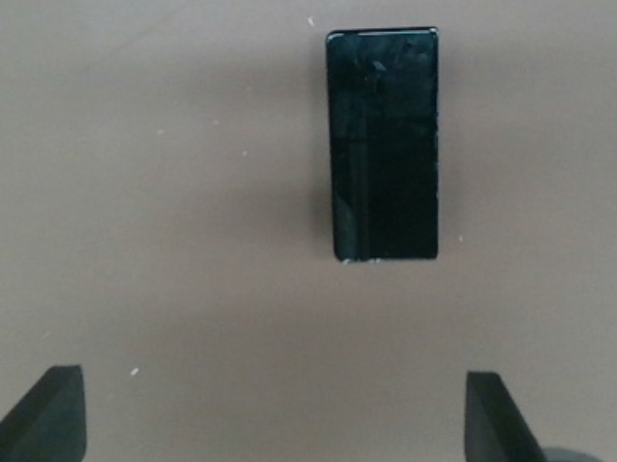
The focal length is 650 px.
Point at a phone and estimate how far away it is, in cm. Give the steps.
Location: (383, 143)
Opposite edges: (381, 30), (381, 260)
Size in pixels = 260 - 30 = 230 px
Real size: about 15.6 cm
Distance from the camera = focal length * real size / size in pixels = 650 * 15.6 / 230 = 44.1 cm
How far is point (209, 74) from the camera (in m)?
0.424
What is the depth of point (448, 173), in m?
0.442
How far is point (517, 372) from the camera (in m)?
0.479
